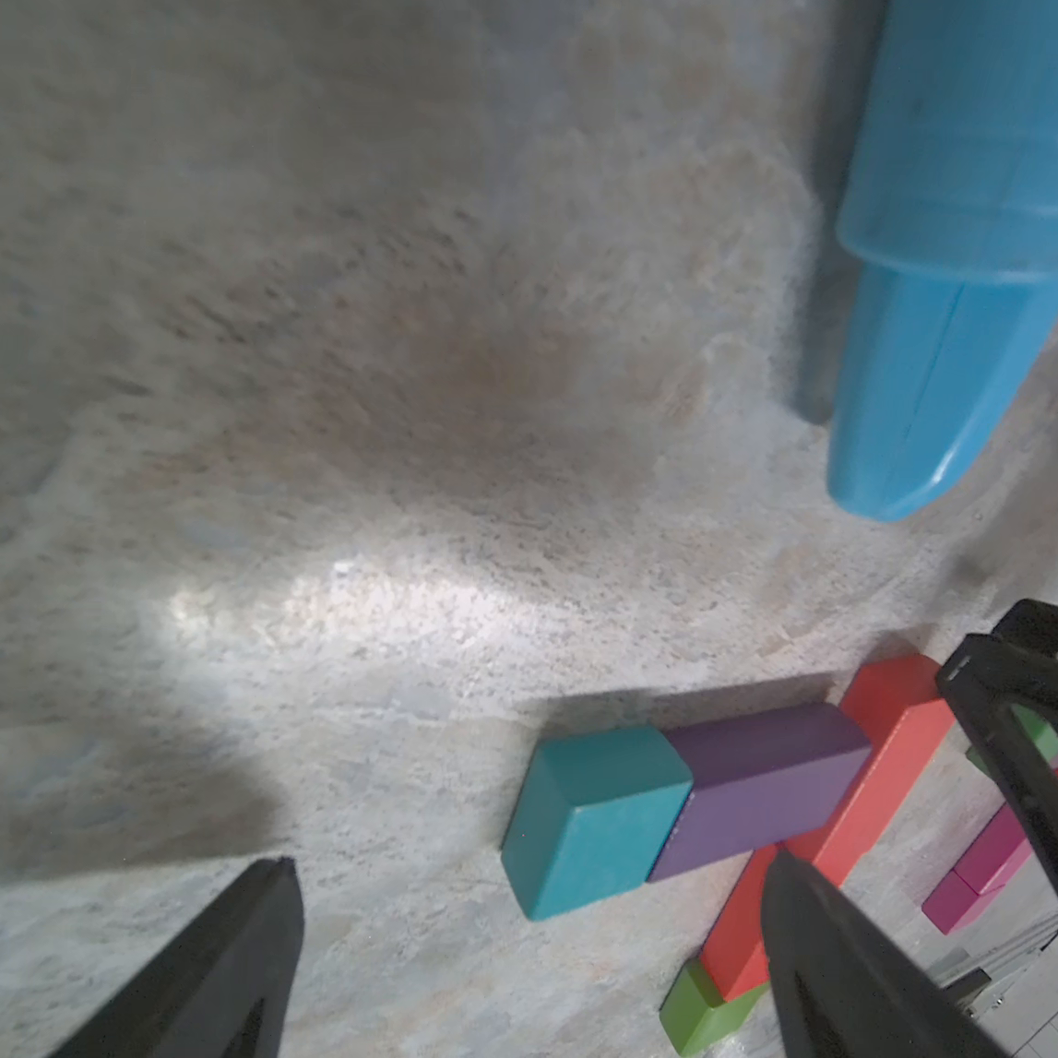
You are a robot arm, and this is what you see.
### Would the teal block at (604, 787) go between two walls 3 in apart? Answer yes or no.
yes

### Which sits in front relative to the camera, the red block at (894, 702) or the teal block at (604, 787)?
teal block

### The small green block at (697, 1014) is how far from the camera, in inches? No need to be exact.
8

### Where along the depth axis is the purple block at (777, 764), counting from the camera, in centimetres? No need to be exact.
13

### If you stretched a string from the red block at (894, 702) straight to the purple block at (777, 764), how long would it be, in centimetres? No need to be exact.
4

